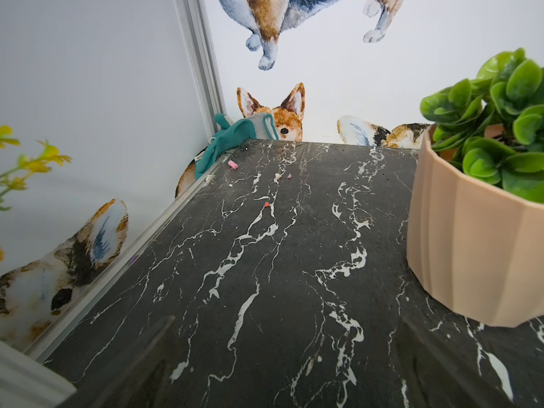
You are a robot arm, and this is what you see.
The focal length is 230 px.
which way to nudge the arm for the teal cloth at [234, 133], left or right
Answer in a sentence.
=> The teal cloth at [234, 133] is positioned to the gripper's left.
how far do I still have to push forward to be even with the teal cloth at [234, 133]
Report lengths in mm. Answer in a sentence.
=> Counting only the direction the gripper points, the teal cloth at [234, 133] is ahead of the jaw tips by 413 mm.
